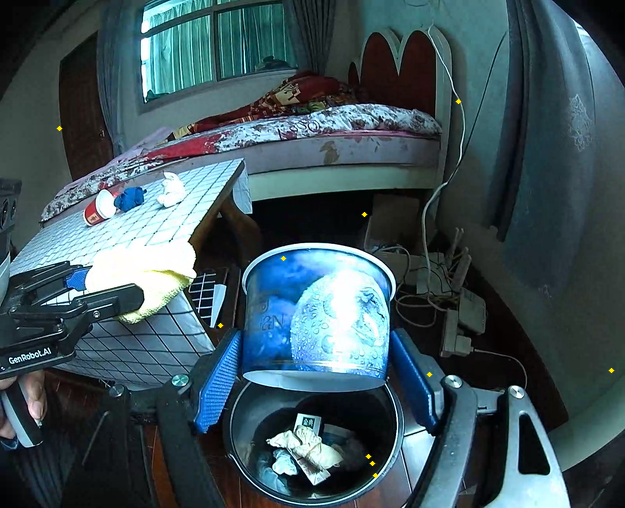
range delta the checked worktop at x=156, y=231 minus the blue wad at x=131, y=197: -4.3 in.
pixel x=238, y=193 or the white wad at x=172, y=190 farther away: Pixel x=238, y=193.
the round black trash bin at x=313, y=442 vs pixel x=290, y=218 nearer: The round black trash bin at x=313, y=442.
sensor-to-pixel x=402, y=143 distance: 27.5 in.
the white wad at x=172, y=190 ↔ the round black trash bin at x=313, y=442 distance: 19.7 in.
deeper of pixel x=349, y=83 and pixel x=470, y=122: Pixel x=349, y=83.
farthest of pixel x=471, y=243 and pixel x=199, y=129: Pixel x=199, y=129.
